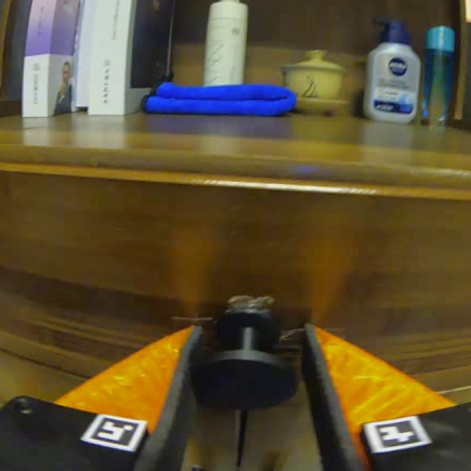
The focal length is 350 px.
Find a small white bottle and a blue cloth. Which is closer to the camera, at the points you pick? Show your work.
Small white bottle: at (391, 63), depth: about 35.2 cm
Blue cloth: at (237, 99), depth: about 30.4 cm
Depths: 30.4 < 35.2
Answer: blue cloth
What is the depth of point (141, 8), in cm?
27.0
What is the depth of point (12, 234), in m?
0.129
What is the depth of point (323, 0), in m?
0.408
